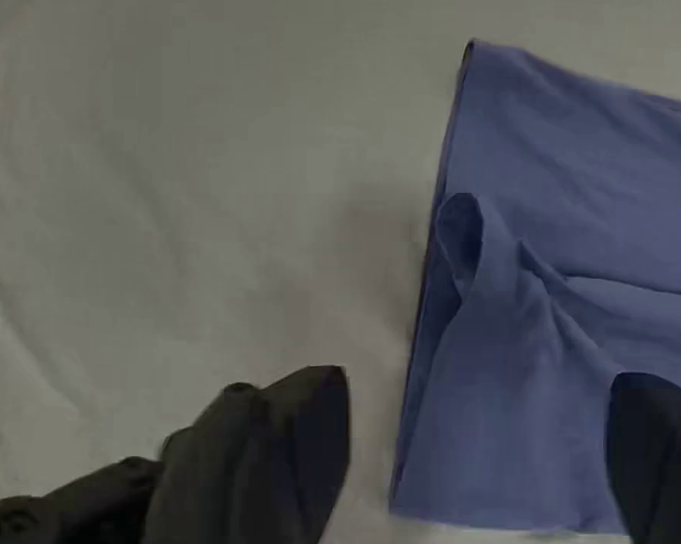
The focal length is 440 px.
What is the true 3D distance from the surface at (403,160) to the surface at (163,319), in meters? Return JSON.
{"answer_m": 0.168}
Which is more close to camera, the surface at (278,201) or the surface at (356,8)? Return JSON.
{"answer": "surface at (278,201)"}
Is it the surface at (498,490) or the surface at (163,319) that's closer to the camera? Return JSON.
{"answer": "surface at (498,490)"}
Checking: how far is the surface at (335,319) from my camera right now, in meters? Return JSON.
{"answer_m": 0.224}
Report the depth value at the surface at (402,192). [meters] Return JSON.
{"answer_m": 0.252}
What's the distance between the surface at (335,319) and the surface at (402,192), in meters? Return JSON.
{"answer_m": 0.085}
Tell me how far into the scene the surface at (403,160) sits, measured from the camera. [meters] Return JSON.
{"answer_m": 0.262}
